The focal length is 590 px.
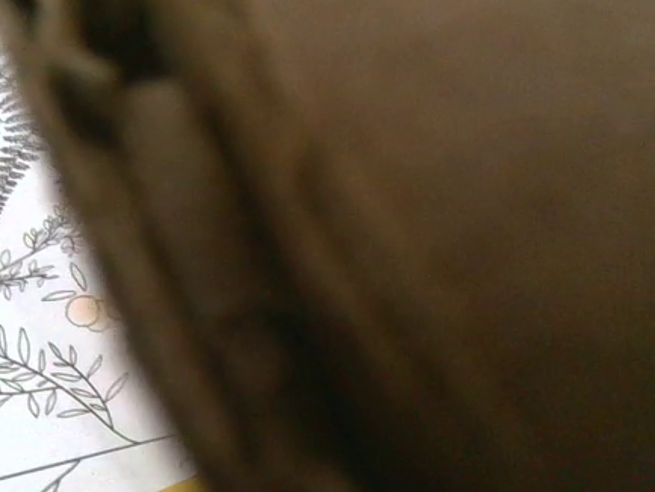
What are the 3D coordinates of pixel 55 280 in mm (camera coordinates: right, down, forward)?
(-76, 10, 158)

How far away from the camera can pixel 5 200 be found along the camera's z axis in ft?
0.556

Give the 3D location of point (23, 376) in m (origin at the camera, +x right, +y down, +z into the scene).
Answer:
(-0.078, 0.033, 0.144)

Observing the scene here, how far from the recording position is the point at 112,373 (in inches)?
5.79

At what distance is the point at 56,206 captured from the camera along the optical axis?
170 millimetres

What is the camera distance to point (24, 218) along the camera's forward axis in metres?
0.167

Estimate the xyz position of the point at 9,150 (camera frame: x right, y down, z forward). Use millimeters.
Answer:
(-99, -30, 178)

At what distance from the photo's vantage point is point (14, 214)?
167mm

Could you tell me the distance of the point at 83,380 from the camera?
0.145 meters

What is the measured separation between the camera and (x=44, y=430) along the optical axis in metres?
0.138

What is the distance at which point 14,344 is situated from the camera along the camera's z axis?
148mm

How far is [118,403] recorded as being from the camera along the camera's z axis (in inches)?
5.64
